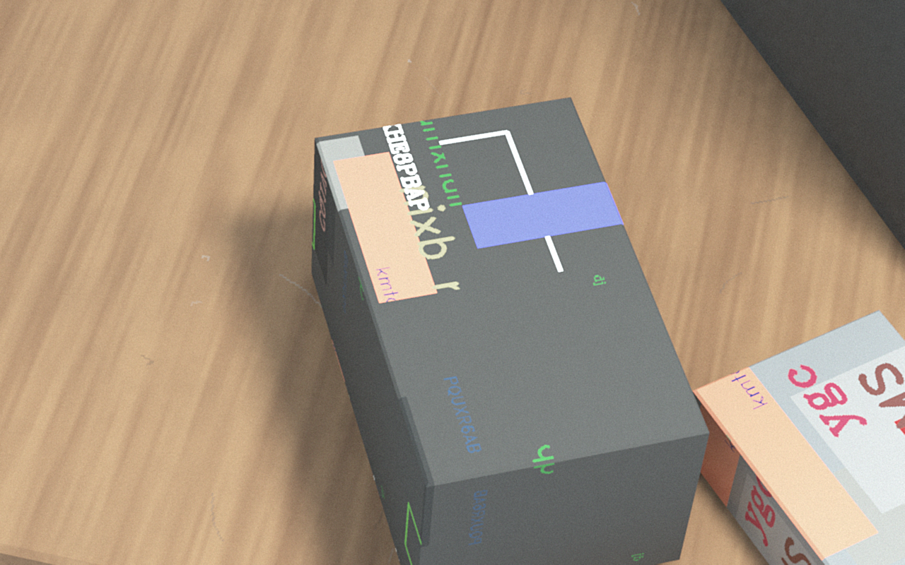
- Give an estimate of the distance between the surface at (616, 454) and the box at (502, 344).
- approx 4.6 centimetres
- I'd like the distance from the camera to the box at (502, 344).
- It's roughly 68.3 centimetres from the lens.
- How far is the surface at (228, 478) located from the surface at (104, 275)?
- Just about 8.7 centimetres.
